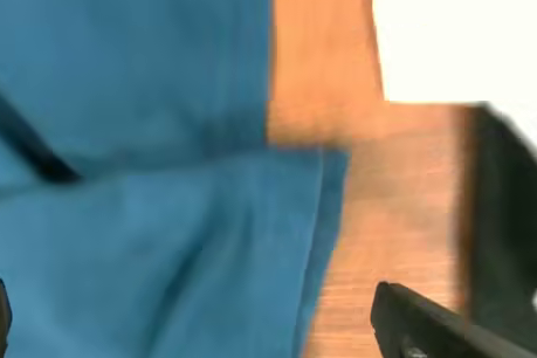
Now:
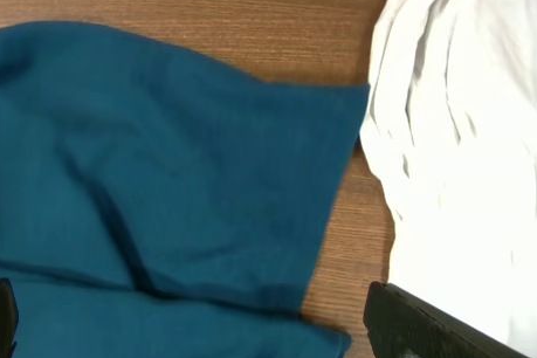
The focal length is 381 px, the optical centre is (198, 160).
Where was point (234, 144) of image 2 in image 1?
out of view
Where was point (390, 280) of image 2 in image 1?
[384, 43]
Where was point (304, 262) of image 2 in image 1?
[250, 67]
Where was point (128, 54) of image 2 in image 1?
out of view
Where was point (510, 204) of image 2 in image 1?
out of view
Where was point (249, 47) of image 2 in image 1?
out of view
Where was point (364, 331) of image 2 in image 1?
[363, 136]
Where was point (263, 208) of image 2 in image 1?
[170, 10]
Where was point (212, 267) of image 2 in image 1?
[130, 121]
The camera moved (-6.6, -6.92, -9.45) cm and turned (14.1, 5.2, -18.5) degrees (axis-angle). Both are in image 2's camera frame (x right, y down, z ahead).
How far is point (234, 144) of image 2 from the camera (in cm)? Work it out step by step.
Same point in image 1: out of view, so can't triangulate
Estimated depth ≈ 30.9 cm
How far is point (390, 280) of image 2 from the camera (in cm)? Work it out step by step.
Same point in image 1: (384, 43)
Lens distortion: small
Without the rotation = (384, 43) rotated by (-14.1, -5.2, 18.5) degrees = (350, 196)
Parallax in y = 196 − 280 = -84 px
Pixels from centre = 196 − 160 = 36 px
Depth = (focal length × move down − pixels from centre × move ahead) ÷ parallax = (381 × (-6.92) − 36 × (-9.45)) ÷ (-84) = (-2636.52 − (-340.2)) ÷ (-84) = -2296.32 ÷ (-84) = 27.3 cm
